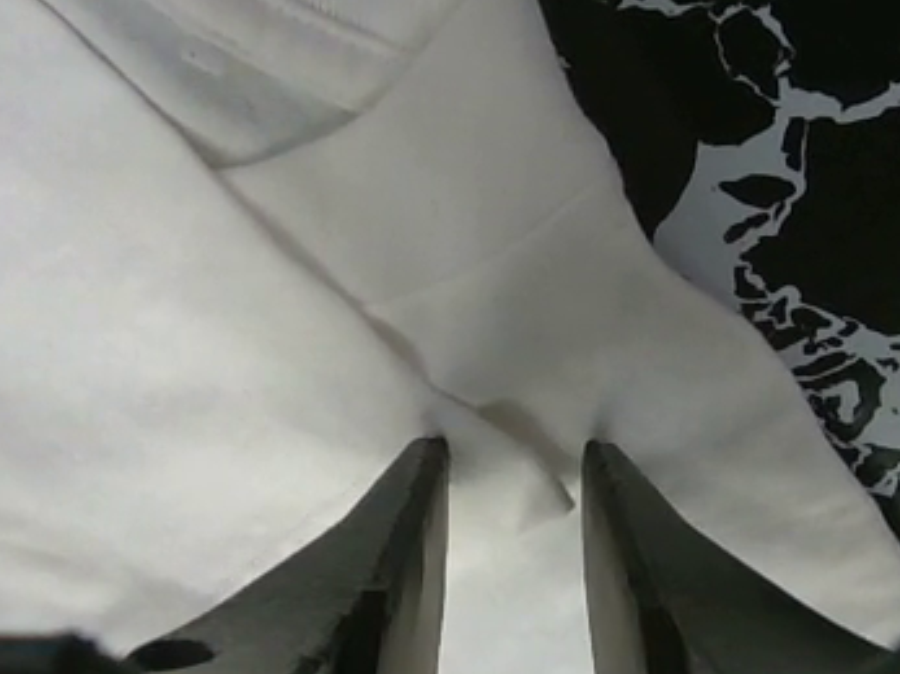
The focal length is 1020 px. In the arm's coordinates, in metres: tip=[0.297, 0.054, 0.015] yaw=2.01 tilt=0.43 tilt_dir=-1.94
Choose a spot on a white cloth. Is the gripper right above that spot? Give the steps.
White cloth: at (27, 374)
Going straight down, the gripper lands at: (518, 454)
Offset right in the image ≈ -0.086 m
Offset up in the image ≈ 0.000 m
Image right, in the arm's axes = (cos(yaw), sin(yaw)) = (cos(2.01), sin(2.01)) = (-0.425, 0.905)
Image up, in the arm's axes = (-sin(yaw), cos(yaw)) = (-0.905, -0.425)
Move = offset right × image right + offset up × image up = -0.086 × (-0.425, 0.905) + 0.000 × (-0.905, -0.425) = (0.037, -0.078) m
New position = tip + move = (0.297, 0.054) + (0.037, -0.078) = (0.334, -0.024) m
Length of the move = √(0.037² + (-0.078)²) = 0.086 m
Lined up (within 0.02 m)? 0.086 ≥ 0.02, so no
